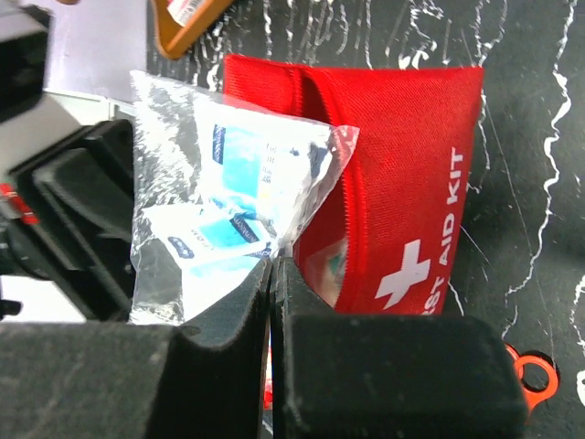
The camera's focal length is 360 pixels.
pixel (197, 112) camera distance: 5.2 inches
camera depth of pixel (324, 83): 5.2 inches
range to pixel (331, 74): 5.3 inches
